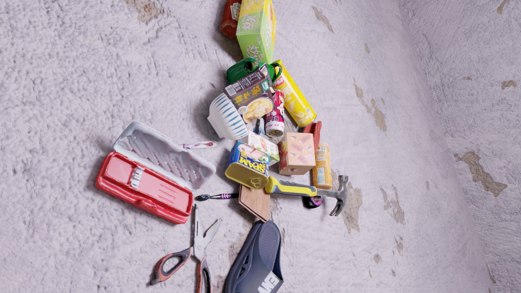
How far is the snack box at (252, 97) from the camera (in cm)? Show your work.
Edge pixels: (224, 93), (267, 68)
Real size: about 12.5 cm
Apparent size = sqrt((267 - 224)^2 + (93 - 68)^2) = 50 px
Focal length: about 370 px
Distance from the camera = focal length * real size / apparent size = 370 * 12.5 / 50 = 92.5 cm
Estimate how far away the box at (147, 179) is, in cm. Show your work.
Edge pixels: (103, 159), (192, 209)
Real size: about 19.6 cm
Apparent size = sqrt((192 - 103)^2 + (209 - 159)^2) = 102 px
Distance from the camera = focal length * real size / apparent size = 370 * 19.6 / 102 = 71.1 cm
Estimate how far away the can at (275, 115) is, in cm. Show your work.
Edge pixels: (275, 89), (275, 137)
Real size: about 13.7 cm
Apparent size = 137 - 89 = 48 px
Distance from the camera = focal length * real size / apparent size = 370 * 13.7 / 48 = 105.6 cm
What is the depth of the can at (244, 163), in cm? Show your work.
Edge pixels: (228, 159), (268, 177)
Real size: about 10.5 cm
Apparent size = sqrt((268 - 228)^2 + (177 - 159)^2) = 44 px
Distance from the camera = focal length * real size / apparent size = 370 * 10.5 / 44 = 88.3 cm
